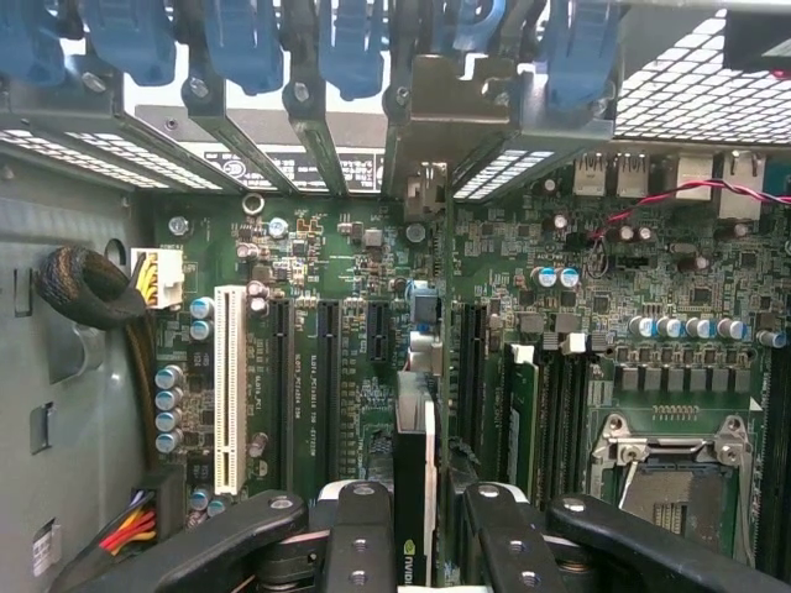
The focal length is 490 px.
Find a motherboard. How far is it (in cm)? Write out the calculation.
Pixel: (608, 351)
Edges: (157, 327), (771, 370)
Size in pixels = √((771 − 157)² + (370 − 327)²) = 616 px
Real size ≈ 27.6 cm
Depth = focal length × real size / size in pixels = 490 × 27.6 / 616 = 22.0 cm
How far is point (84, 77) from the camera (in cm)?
9.4
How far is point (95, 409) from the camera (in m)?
0.18
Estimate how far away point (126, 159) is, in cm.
13.8
